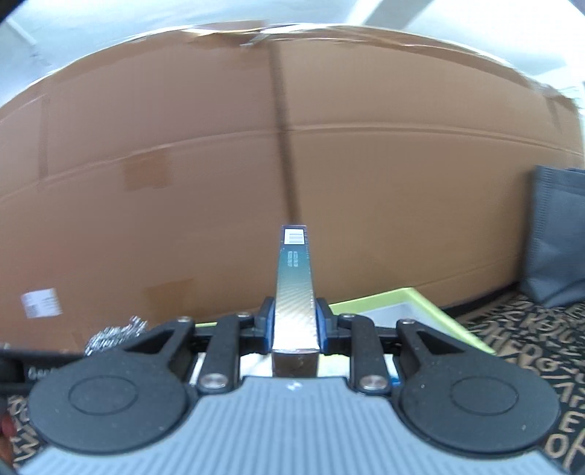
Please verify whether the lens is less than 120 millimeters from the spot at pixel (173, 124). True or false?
False.

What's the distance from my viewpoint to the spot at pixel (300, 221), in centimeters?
33.1

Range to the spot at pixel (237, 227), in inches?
12.6

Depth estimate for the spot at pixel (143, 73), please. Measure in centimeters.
26.1

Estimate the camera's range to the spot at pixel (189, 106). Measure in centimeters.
28.4

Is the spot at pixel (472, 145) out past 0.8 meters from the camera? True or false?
False.

